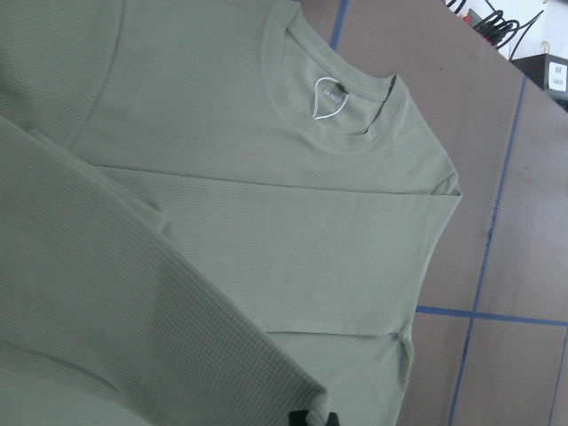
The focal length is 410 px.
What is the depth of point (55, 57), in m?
0.30
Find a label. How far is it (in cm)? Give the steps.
Location: (556, 70)
Opposite edges: (557, 89), (558, 64)
Size in the image = sqrt((558 - 557)**2 + (89 - 64)**2) = 25 px
True size ~ 5.1 cm
Depth = focal length * true size / size in the image = 410 * 5.1 / 25 = 83.6 cm
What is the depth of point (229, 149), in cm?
38.3
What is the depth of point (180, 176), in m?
0.36
